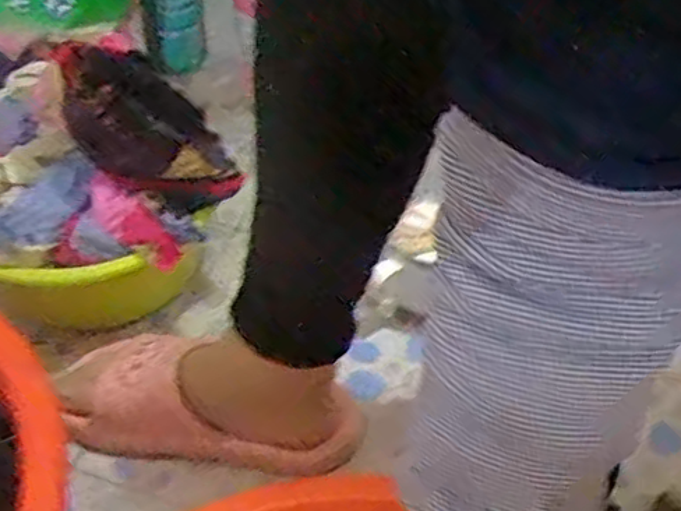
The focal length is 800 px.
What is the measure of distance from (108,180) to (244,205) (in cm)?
17.6

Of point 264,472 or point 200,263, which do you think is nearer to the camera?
point 264,472

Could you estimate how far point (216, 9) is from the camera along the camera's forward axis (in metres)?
0.993

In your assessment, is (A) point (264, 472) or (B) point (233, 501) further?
(A) point (264, 472)

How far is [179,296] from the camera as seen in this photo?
2.505 ft

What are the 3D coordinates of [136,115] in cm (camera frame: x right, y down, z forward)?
(-15.5, -10.6, 62.0)

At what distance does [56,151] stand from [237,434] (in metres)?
0.280

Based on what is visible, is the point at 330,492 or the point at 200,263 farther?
the point at 200,263

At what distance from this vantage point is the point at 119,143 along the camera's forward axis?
2.033ft

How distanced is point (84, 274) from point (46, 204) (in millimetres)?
65

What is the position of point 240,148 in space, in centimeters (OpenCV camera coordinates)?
(-8.2, -8.8, 66.9)

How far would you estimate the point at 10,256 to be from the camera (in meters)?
0.630

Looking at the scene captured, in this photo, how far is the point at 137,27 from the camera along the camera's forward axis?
0.889m

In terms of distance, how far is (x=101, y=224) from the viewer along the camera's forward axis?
0.652 meters

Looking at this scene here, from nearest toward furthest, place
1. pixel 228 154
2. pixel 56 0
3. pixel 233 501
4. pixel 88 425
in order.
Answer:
pixel 233 501, pixel 88 425, pixel 228 154, pixel 56 0

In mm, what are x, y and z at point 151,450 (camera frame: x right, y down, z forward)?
(-144, 149, 617)

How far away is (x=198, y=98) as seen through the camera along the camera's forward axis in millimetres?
971

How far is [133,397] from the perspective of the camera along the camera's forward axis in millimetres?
610

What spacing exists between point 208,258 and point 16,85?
0.233m

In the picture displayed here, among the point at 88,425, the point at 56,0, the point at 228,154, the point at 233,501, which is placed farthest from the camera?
the point at 56,0

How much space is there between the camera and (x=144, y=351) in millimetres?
632

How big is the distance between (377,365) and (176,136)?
0.254 m
